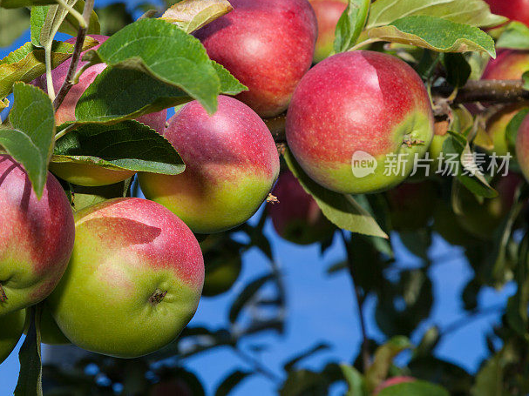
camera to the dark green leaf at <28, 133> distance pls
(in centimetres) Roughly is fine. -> 41
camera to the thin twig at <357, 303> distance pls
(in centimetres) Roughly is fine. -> 73
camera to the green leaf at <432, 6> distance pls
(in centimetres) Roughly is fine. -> 54
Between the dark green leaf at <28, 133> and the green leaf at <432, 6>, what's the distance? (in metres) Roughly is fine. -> 0.25
